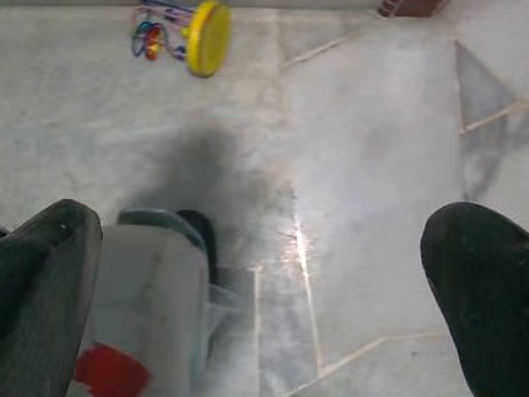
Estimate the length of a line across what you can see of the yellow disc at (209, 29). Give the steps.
Actual span ≈ 8.6 cm
Endpoints: (202, 75), (215, 0)
Span in the image = √((215 − 202)² + (75 − 0)²) = 76 px
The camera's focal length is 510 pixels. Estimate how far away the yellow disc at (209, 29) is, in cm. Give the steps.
Depth = focal length × actual span ÷ span in the image = 510 × 8.6 ÷ 76 = 57.7 cm
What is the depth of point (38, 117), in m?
0.656
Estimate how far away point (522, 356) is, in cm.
7.0
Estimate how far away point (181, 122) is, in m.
0.643
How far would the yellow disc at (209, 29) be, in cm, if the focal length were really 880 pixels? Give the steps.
Depth = focal length × actual span ÷ span in the image = 880 × 8.6 ÷ 76 = 99.6 cm
